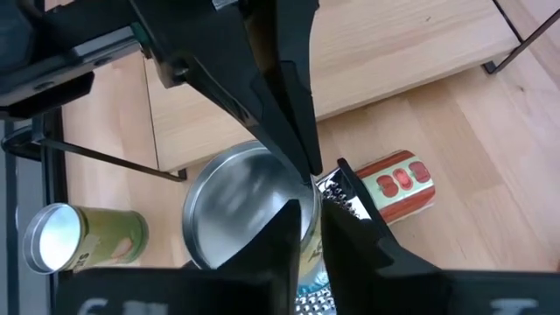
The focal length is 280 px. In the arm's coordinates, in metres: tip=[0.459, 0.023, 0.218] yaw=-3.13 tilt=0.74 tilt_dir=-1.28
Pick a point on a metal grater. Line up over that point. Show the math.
Metal grater: pixel (318, 300)
Where the gripper would land: (342, 245)
Offset right in the image ≈ -0.021 m
Offset up in the image ≈ -0.048 m
Image right, in the arm's axes = (cos(yaw), sin(yaw)) = (cos(-3.13), sin(-3.13)) = (-1.000, -0.012)
Image up, in the arm's axes = (-sin(yaw), cos(yaw)) = (0.012, -1.000)
Move = offset right × image right + offset up × image up = -0.021 × (-1.000, -0.012) + (-0.048) × (0.012, -1.000) = (0.020, 0.048) m
Goal = tip + move = (0.459, 0.023) + (0.020, 0.048) = (0.479, 0.071) m
Distance to move = √(0.020² + 0.048²) = 0.052 m
Lined up before moving (within 0.02 m)? 0.052 ≥ 0.02, so no
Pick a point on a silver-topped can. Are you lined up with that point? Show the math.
Silver-topped can: pixel (79, 237)
Where the gripper would land: (342, 245)
Offset right in the image ≈ -0.243 m
Offset up in the image ≈ 0.005 m
Image right, in the arm's axes = (cos(yaw), sin(yaw)) = (cos(-3.13), sin(-3.13)) = (-1.000, -0.012)
Image up, in the arm's axes = (-sin(yaw), cos(yaw)) = (0.012, -1.000)
Move = offset right × image right + offset up × image up = -0.243 × (-1.000, -0.012) + 0.005 × (0.012, -1.000) = (0.243, -0.002) m
Goal = tip + move = (0.459, 0.023) + (0.243, -0.002) = (0.702, 0.021) m
Distance to move = √(0.243² + (-0.002)²) = 0.243 m
Lined up (within 0.02 m)? 0.243 ≥ 0.02, so no
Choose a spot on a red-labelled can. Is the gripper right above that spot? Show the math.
Red-labelled can: pixel (395, 178)
Where the gripper would land: (342, 245)
Offset right in the image ≈ 0.054 m
Offset up in the image ≈ 0.051 m
Image right, in the arm's axes = (cos(yaw), sin(yaw)) = (cos(-3.13), sin(-3.13)) = (-1.000, -0.012)
Image up, in the arm's axes = (-sin(yaw), cos(yaw)) = (0.012, -1.000)
Move = offset right × image right + offset up × image up = 0.054 × (-1.000, -0.012) + 0.051 × (0.012, -1.000) = (-0.053, -0.052) m
Goal = tip + move = (0.459, 0.023) + (-0.053, -0.052) = (0.406, -0.029) m
Distance to move = √((-0.053)² + (-0.052)²) = 0.074 m
Lined up (within 0.02 m)? 0.074 ≥ 0.02, so no
